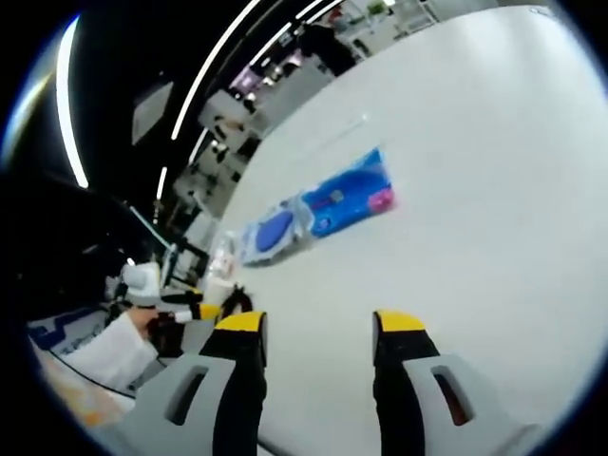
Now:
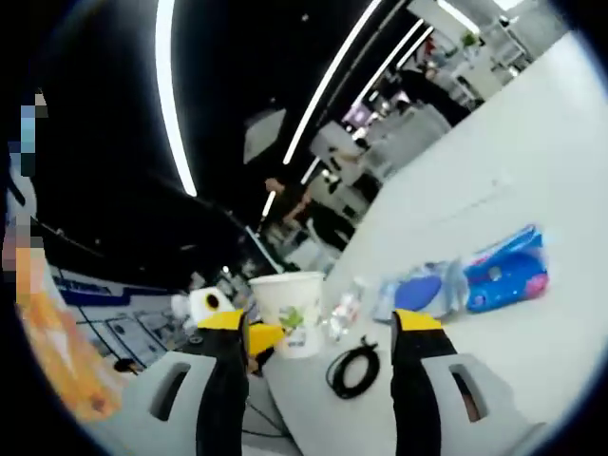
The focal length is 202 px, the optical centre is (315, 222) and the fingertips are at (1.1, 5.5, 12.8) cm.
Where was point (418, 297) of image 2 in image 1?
[273, 235]
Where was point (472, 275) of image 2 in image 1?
[313, 201]
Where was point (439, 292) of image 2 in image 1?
[289, 225]
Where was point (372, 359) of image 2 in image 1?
[244, 302]
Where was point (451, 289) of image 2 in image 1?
[297, 218]
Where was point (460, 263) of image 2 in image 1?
[302, 193]
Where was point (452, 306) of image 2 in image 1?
[296, 232]
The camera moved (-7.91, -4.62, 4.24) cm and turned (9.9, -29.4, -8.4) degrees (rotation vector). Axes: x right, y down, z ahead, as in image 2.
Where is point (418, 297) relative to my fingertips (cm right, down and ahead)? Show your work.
Same point in image 1: (273, 235)
Lens distortion: too large to triangulate
Depth ~ 30.0 cm
Right of the camera ~ 17.9 cm
Down from the camera ~ 13.2 cm
Offset = (right, down, depth) - fingertips = (17.9, 13.2, 30.0) - (1.1, 5.5, 12.8) = (16.8, 7.7, 17.2) cm
Between the fingers? no
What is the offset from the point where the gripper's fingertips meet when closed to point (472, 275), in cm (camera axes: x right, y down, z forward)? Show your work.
Same point in image 1: (313, 201)
Lens distortion: too large to triangulate
Depth ~ 21.0 cm
Right of the camera ~ 21.8 cm
Down from the camera ~ 7.3 cm
Offset = (right, down, depth) - fingertips = (21.8, 7.3, 21.0) - (1.1, 5.5, 12.8) = (20.7, 1.8, 8.2) cm
Between the fingers? no
